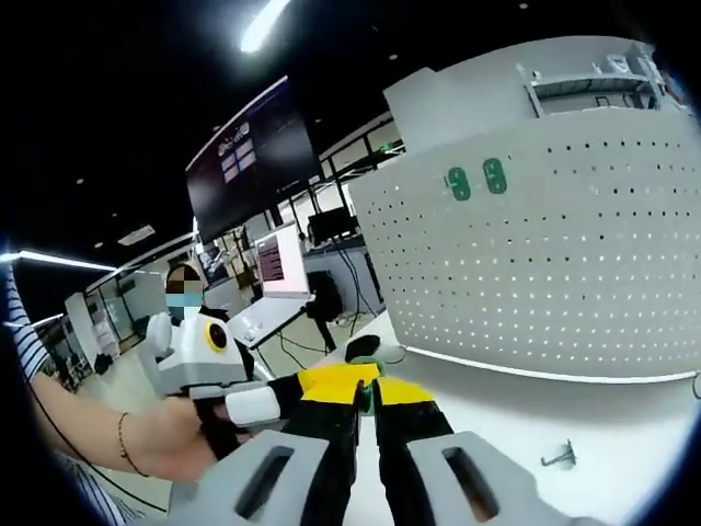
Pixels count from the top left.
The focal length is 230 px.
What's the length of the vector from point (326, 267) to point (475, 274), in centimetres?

244.8 centimetres

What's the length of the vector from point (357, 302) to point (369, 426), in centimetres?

199.7 centimetres

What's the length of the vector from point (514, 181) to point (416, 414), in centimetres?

26.7 centimetres

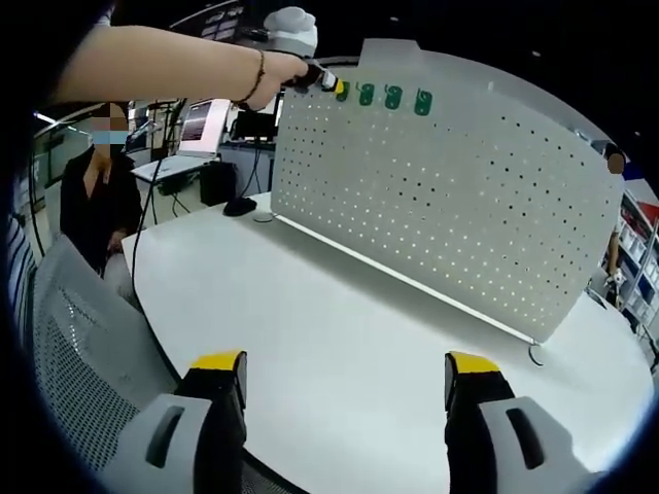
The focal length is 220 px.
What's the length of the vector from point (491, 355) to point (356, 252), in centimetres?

32.5 centimetres

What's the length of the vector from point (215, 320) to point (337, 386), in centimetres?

17.5 centimetres

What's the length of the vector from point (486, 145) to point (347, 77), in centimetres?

27.4 centimetres

